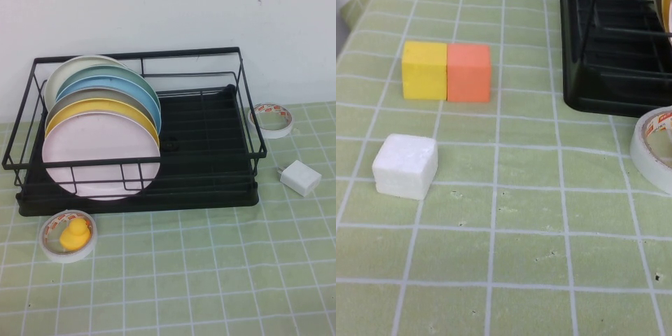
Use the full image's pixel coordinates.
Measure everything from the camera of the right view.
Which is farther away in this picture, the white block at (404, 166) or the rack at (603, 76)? Comparing the white block at (404, 166) with the rack at (603, 76), the object at greater depth is the rack.
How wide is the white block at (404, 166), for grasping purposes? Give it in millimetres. The breadth of the white block at (404, 166) is about 39 mm.
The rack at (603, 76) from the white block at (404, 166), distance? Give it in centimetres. The rack at (603, 76) and the white block at (404, 166) are 17.0 cm apart.
